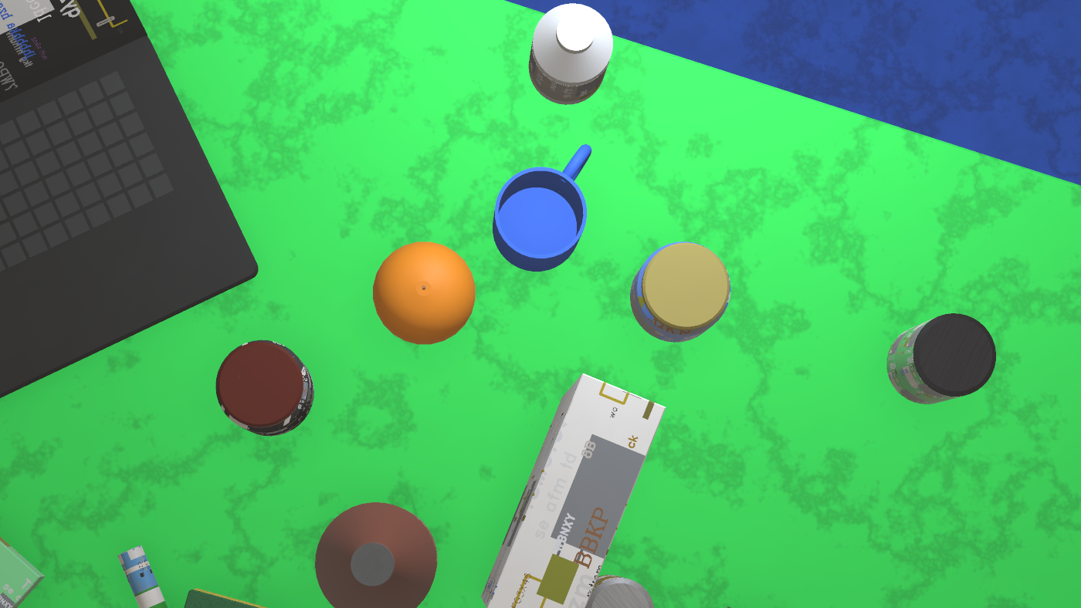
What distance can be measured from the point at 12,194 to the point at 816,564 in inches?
28.81

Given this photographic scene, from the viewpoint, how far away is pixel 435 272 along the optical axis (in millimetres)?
1915

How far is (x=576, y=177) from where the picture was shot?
1.977 metres

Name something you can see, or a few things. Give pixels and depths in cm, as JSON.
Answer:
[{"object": "jar", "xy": [265, 388], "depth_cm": 186.1}]

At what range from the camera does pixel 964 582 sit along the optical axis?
6.507 feet

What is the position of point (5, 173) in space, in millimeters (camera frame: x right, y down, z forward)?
(-442, -108, 1972)

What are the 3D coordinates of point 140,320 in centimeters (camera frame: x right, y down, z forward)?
(-32.9, 1.4, 196.5)

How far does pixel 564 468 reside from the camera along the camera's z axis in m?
1.670

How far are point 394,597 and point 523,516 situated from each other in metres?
0.109

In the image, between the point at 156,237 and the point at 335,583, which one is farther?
the point at 156,237

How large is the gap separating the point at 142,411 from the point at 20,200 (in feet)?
0.659

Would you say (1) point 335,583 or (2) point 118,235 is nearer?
(1) point 335,583

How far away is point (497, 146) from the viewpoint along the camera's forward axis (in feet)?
6.571

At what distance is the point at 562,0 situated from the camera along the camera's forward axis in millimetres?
2896

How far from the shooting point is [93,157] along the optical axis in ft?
6.482

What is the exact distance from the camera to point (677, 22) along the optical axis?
9.512ft

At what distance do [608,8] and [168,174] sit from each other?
1.030 metres

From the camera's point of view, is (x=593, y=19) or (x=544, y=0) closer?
(x=593, y=19)
